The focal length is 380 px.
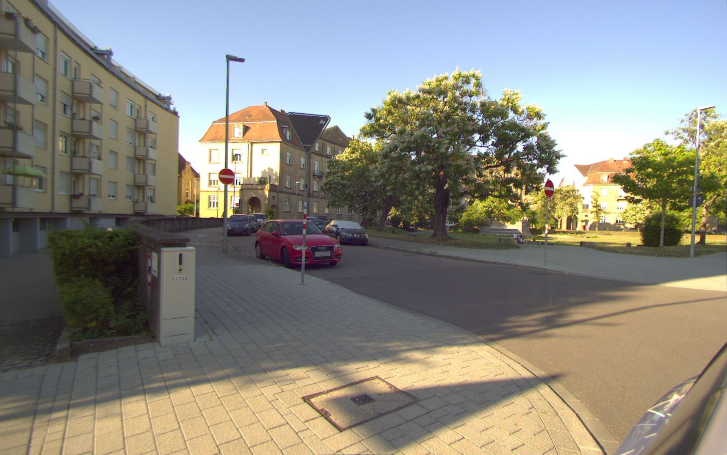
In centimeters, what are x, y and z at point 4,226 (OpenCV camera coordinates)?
(-1859, 18, 1974)

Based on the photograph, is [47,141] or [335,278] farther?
[47,141]

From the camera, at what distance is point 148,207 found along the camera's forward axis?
39.4 m

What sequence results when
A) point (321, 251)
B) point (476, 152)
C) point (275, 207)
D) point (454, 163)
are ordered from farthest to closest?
point (275, 207) > point (476, 152) > point (454, 163) > point (321, 251)

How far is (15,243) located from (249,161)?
44.3 metres

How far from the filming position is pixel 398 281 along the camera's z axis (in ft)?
29.2

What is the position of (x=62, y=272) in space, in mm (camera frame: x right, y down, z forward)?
(-3772, 601, 4781)

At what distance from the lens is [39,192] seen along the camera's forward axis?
953 inches

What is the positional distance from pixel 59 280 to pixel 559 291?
8546 mm

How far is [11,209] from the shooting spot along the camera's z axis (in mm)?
21342

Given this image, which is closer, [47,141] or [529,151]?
[529,151]

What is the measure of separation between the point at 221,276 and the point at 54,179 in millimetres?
25934

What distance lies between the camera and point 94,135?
28792 mm

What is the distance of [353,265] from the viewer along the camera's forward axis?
38.0 feet

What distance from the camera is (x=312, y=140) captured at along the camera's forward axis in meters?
7.80

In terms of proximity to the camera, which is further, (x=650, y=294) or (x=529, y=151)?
(x=529, y=151)

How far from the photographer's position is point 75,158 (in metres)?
28.2

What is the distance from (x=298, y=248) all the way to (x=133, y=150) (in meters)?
36.2

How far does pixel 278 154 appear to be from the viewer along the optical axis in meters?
63.6

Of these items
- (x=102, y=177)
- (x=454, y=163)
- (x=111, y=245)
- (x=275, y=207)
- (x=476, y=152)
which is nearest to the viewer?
(x=111, y=245)

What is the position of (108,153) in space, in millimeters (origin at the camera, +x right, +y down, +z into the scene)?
(-22939, -6122, 34468)

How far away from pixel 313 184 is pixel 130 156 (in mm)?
39578

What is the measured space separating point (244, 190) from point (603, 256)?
54.6m
